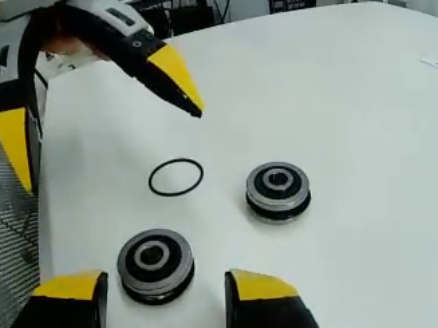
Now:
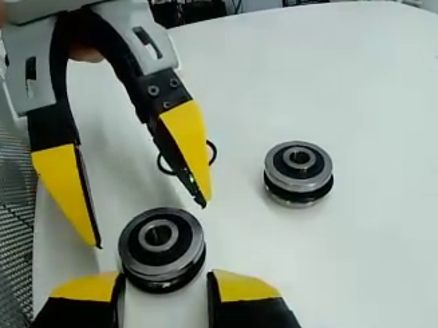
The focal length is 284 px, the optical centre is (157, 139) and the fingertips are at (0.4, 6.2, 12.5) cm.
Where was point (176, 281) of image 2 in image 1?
[170, 294]
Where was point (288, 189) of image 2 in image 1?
[268, 208]
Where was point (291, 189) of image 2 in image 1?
[270, 208]
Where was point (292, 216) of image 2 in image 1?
[273, 232]
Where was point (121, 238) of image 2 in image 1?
[119, 257]
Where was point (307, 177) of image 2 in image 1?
[285, 197]
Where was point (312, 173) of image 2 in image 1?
[290, 193]
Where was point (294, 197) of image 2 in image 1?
[274, 215]
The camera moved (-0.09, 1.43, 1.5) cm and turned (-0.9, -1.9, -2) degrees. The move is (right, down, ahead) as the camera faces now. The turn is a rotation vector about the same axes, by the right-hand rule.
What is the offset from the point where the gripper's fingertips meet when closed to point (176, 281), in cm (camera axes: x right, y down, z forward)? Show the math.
Same point in image 1: (170, 294)
Lens distortion: too large to triangulate
Estimated depth ~ 11.7 cm
Right of the camera ~ 0.9 cm
Down from the camera ~ 6.4 cm
From the fingertips = (right, down, depth) - fingertips = (0.9, 6.4, 11.7) - (0.4, 6.2, 12.5) = (0.5, 0.2, -0.8) cm
If I closed now, would that point be between the fingertips? yes
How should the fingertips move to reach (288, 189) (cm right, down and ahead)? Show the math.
Same point in image 1: (268, 208)
Lens distortion: too large to triangulate
Estimated depth ~ 14.1 cm
Right of the camera ~ 7.1 cm
Down from the camera ~ 2.7 cm
From the fingertips = (right, down, depth) - fingertips = (7.1, 2.7, 14.1) - (0.4, 6.2, 12.5) = (6.7, -3.5, 1.6) cm
If I closed now, would that point be between the fingertips? no
